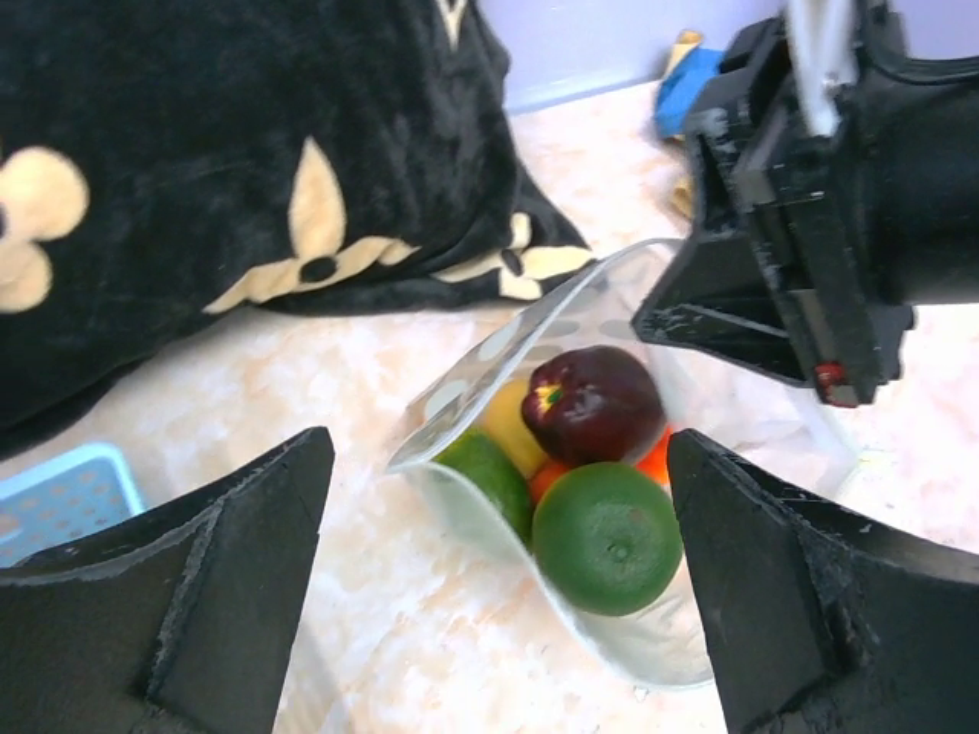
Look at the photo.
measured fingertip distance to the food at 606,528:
0.158 m
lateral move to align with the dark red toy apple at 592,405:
0.048 m right
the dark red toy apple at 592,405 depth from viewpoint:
0.313 m
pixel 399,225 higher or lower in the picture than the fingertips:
higher
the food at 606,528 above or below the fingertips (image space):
below
